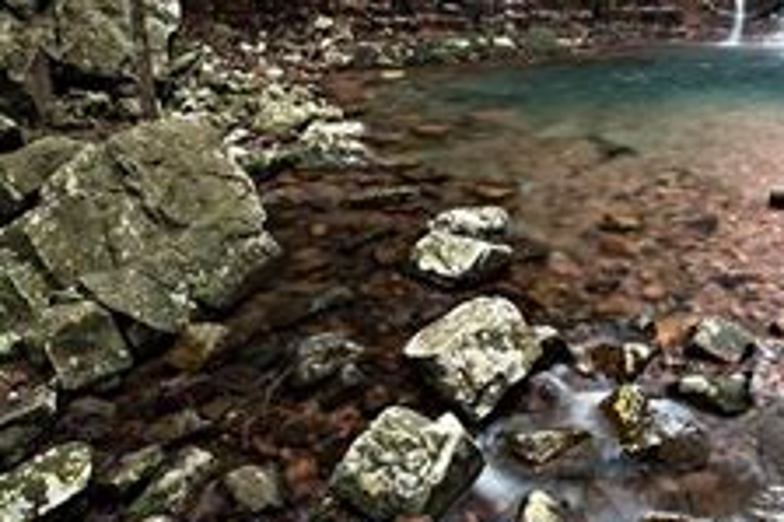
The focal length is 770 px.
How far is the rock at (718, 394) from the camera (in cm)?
400.8
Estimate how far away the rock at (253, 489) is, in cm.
337.3
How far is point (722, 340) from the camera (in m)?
4.461
